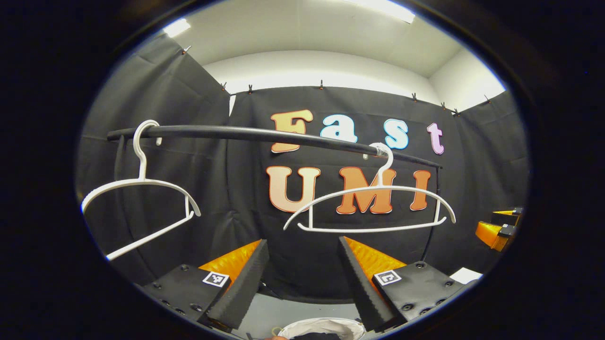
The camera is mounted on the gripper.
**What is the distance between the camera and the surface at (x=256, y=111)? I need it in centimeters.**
about 108.7 cm

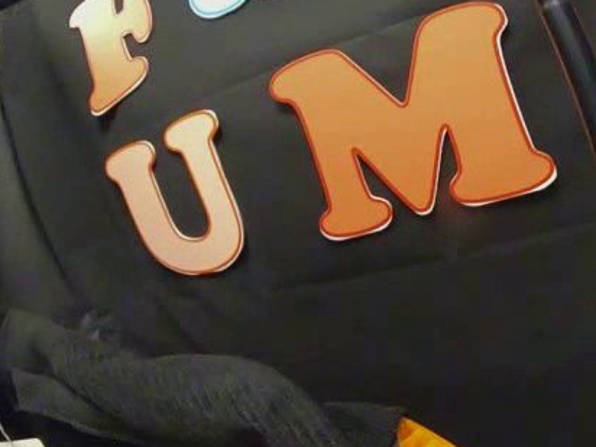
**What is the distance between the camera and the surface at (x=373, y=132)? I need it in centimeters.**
about 66.9 cm

